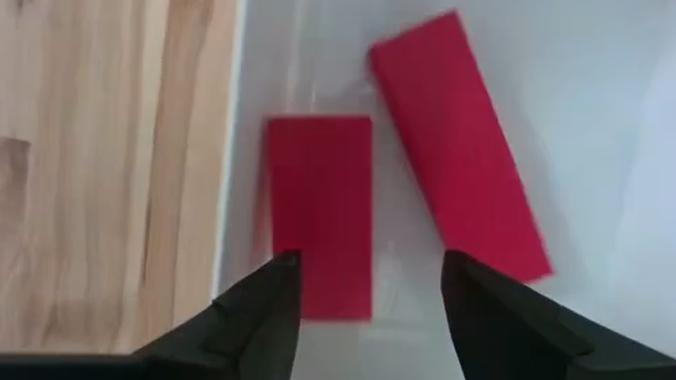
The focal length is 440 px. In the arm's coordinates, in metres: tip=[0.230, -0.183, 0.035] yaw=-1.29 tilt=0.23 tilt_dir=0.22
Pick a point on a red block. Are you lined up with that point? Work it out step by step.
Red block: at (422, 63)
Going straight down, the gripper lands at: (373, 253)
Gap right in the picture ≈ 0.015 m
Gap up in the picture ≈ 0.057 m
Picture right, in the arm's axes = (cos(yaw), sin(yaw)) = (cos(-1.29), sin(-1.29)) = (0.277, -0.961)
Picture up, in the arm's axes = (-sin(yaw), cos(yaw)) = (0.961, 0.277)
Move = gap right × picture right + gap up × picture up = 0.015 × (0.277, -0.961) + 0.057 × (0.961, 0.277) = (0.059, 0.001) m
Goal = tip + move = (0.230, -0.183) + (0.059, 0.001) = (0.289, -0.182) m
Distance to move = √(0.059² + 0.001²) = 0.059 m
Lined up (within 0.02 m)? 0.059 ≥ 0.02, so no
